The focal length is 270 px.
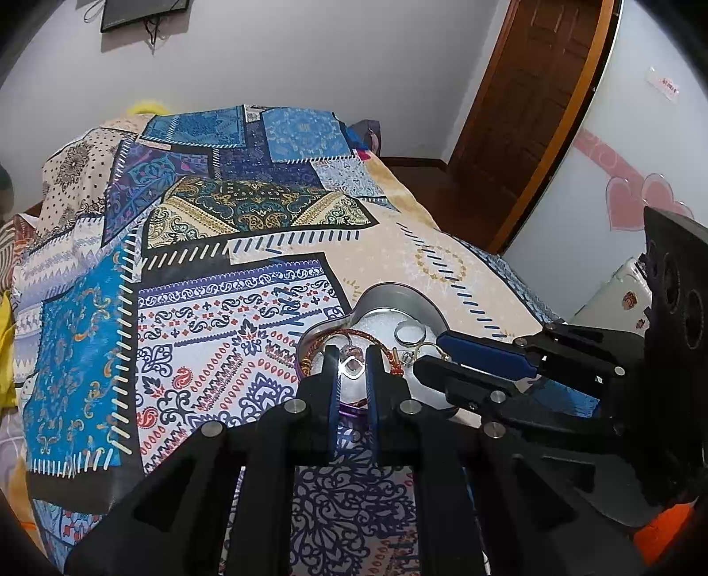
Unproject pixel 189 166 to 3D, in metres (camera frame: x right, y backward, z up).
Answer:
(-0.297, -0.389, 0.214)

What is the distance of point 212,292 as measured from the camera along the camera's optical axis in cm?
19.4

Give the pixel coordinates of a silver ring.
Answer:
[353, 366]

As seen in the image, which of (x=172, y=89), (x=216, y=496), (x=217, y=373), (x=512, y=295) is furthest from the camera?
(x=172, y=89)

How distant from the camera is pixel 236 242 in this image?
0.732 feet

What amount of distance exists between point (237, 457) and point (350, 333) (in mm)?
119

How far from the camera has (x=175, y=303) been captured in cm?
17.9

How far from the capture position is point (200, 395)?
0.14 metres

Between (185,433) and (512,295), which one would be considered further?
(512,295)

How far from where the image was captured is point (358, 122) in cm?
129.5

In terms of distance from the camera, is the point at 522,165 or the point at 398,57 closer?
the point at 398,57

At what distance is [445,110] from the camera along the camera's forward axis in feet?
5.37

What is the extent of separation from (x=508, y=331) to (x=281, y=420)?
20.6 cm

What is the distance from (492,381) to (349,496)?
100 millimetres

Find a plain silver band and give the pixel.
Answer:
[409,332]

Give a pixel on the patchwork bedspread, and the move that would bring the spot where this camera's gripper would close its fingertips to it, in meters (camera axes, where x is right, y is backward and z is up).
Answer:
(213, 310), offset (-0.107, -0.056, 0.016)

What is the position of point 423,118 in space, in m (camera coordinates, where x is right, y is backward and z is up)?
(0.487, -1.619, 1.185)

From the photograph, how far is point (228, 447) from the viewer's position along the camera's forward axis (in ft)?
0.20

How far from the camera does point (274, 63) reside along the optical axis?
92.5cm

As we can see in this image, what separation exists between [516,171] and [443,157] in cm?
72.1
